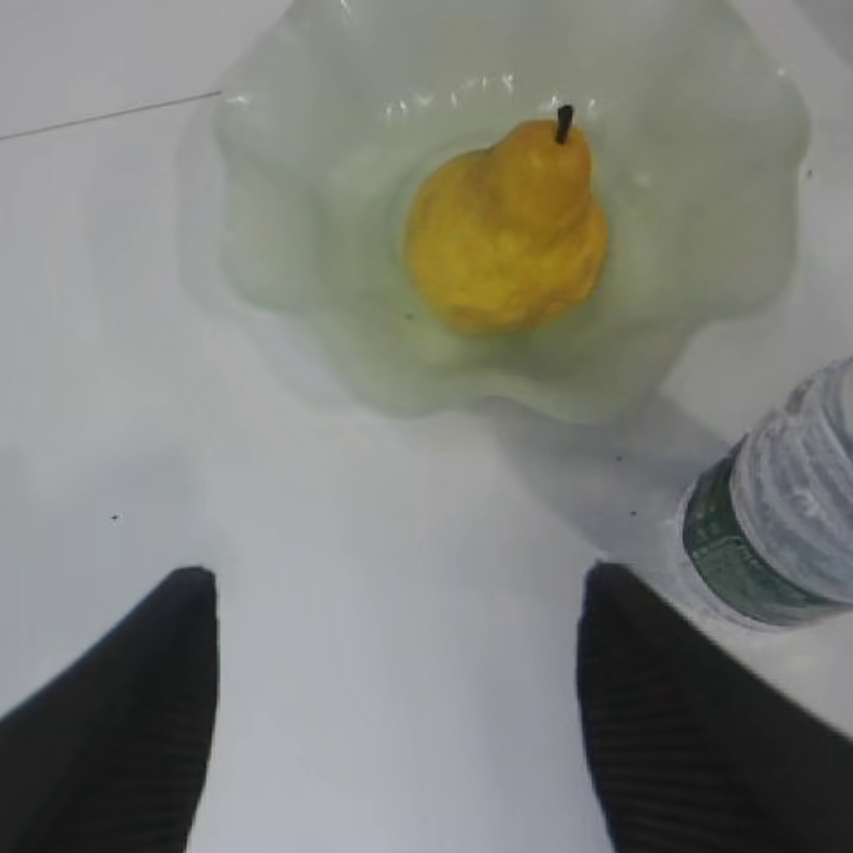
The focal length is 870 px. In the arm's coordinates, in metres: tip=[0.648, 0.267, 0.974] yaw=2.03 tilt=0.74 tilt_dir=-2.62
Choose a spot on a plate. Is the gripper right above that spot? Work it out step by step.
Plate: at (290, 231)
Spot straight below the gripper: (416, 694)
Error right in the picture: about -0.050 m
Error up in the picture: about 0.173 m
Picture right, in the arm's axes = (cos(yaw), sin(yaw)) = (cos(2.03), sin(2.03)) = (-0.443, 0.896)
Picture up, in the arm's axes = (-sin(yaw), cos(yaw)) = (-0.896, -0.443)
Move = error right * picture right + error up * picture up = -0.050 * (-0.443, 0.896) + 0.173 * (-0.896, -0.443) = (-0.133, -0.121) m
Target = tip + move = (0.648, 0.267) + (-0.133, -0.121) = (0.515, 0.146) m
Length of the move = sqrt((-0.133)^2 + (-0.121)^2) = 0.180 m
Lined up (within 0.02 m)? 0.180 >= 0.02, so no
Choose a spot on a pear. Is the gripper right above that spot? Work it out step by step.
Pear: at (505, 224)
Spot straight below the gripper: (416, 694)
Error right in the picture: about 0.031 m
Error up in the picture: about 0.149 m
Picture right, in the arm's axes = (cos(yaw), sin(yaw)) = (cos(2.03), sin(2.03)) = (-0.443, 0.896)
Picture up, in the arm's axes = (-sin(yaw), cos(yaw)) = (-0.896, -0.443)
Move = error right * picture right + error up * picture up = 0.031 * (-0.443, 0.896) + 0.149 * (-0.896, -0.443) = (-0.147, -0.038) m
Target = tip + move = (0.648, 0.267) + (-0.147, -0.038) = (0.501, 0.229) m
Length of the move = sqrt((-0.147)^2 + (-0.038)^2) = 0.152 m
Lined up (within 0.02 m)? 0.152 >= 0.02, so no
